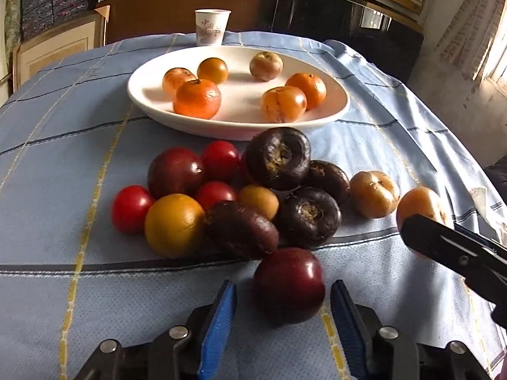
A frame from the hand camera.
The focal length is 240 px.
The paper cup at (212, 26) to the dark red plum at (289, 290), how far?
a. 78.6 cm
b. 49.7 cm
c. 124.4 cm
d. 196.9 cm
b
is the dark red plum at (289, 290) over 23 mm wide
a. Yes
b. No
a
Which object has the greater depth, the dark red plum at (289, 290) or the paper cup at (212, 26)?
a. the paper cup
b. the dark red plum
a
